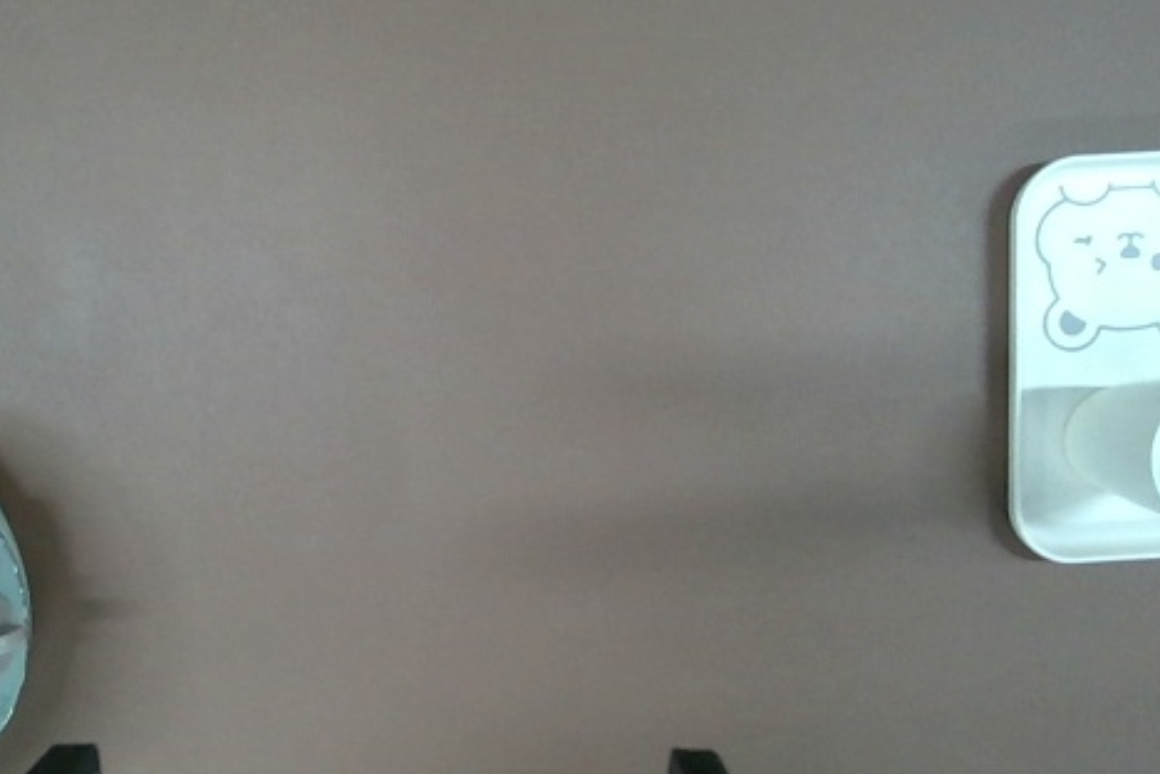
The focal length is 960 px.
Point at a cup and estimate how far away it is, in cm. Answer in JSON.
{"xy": [1148, 440], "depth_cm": 45.7}
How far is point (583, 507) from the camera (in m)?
0.540
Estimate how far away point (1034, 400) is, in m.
0.529
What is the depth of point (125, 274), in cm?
53.0
